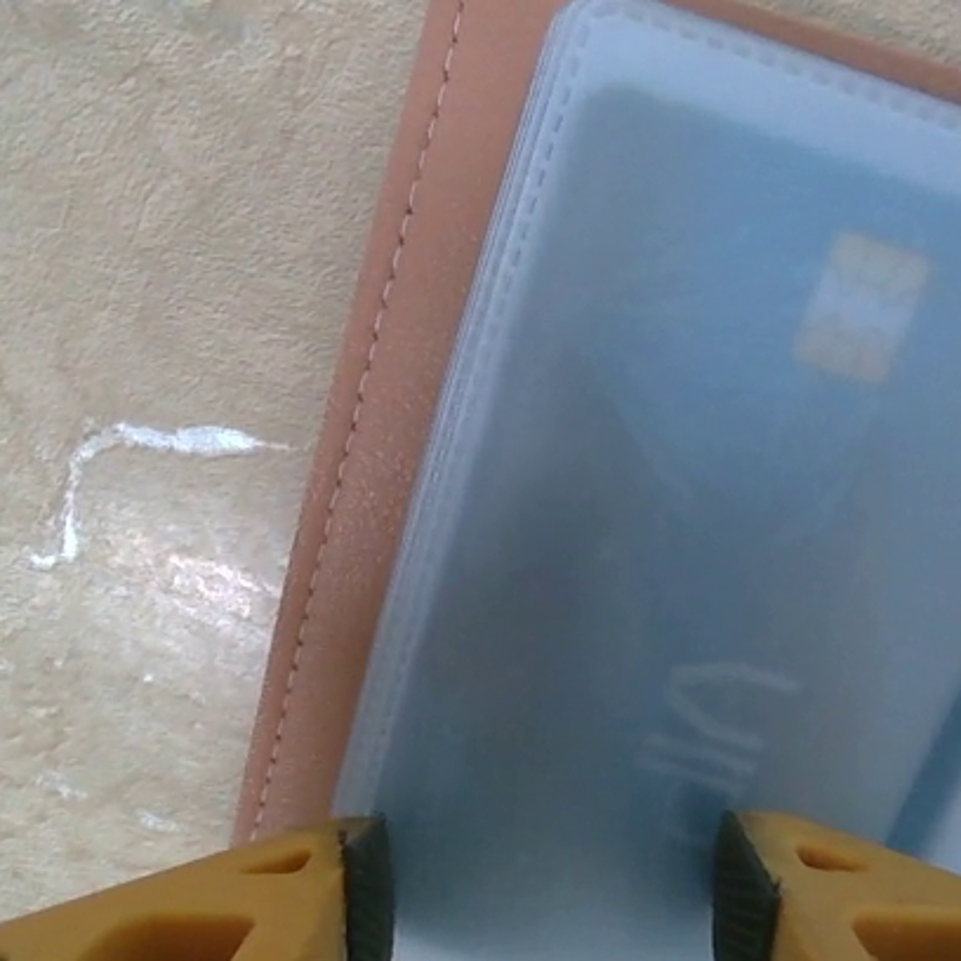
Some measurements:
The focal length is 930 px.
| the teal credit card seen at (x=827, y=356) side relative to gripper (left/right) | right |
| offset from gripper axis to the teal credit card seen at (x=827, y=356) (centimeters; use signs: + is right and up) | (2.4, 4.9) |
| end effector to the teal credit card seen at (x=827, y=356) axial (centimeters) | 1.0 |
